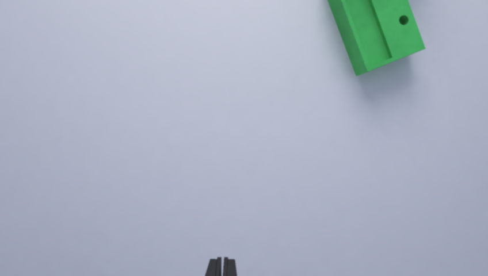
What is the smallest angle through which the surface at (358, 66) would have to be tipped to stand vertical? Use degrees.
0
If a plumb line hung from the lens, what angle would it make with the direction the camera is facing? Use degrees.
4
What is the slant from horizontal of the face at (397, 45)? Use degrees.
0
